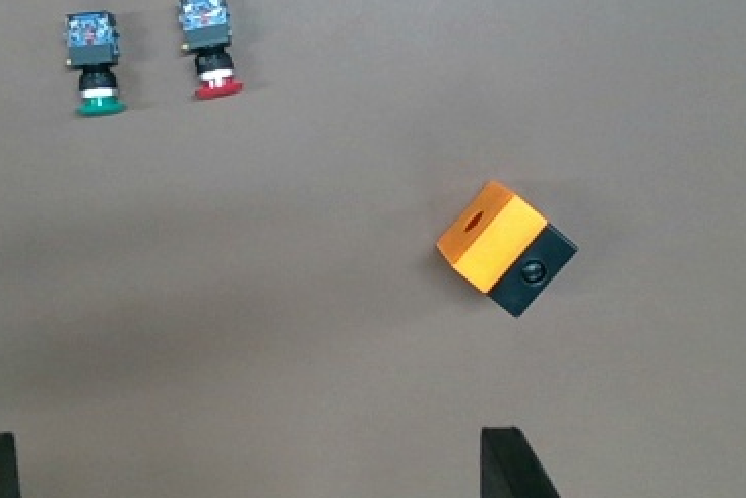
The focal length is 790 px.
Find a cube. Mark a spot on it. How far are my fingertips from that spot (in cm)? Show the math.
Where the fingertips would meet: pixel (249, 444), depth: about 16.4 cm
Cube: pixel (503, 244), depth: about 58.2 cm
Ahead = object depth - fingertip depth = 58.2 - 16.4 = 41.8 cm
Right of the fingertips: about 16.0 cm
Down from the fingertips: about 0.5 cm
Total distance = sqrt(ahead^2 + right^2 + down^2) = sqrt(41.8^2 + 16.0^2 + 0.5^2) = 44.8 cm
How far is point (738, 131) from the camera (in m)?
0.650
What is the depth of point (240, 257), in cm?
66.1
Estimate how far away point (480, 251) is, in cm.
58.3
